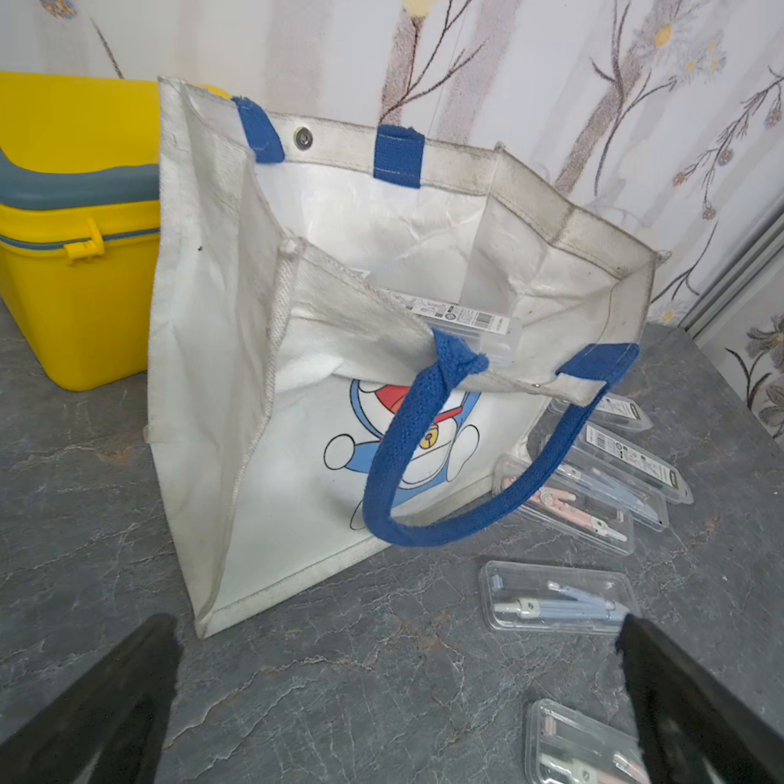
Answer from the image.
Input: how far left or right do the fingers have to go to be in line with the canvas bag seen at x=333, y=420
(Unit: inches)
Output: Just about 1.4 inches left.
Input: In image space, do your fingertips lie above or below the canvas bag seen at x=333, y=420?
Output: In the image, the fingertips are below the canvas bag seen at x=333, y=420.
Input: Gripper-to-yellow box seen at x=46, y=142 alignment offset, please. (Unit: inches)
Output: Correction is 8.1 inches left and 3.6 inches up.
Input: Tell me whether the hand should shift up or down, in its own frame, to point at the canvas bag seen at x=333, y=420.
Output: Shift down.
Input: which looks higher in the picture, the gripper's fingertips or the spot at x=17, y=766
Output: In the picture, the gripper's fingertips appear higher than the spot at x=17, y=766.
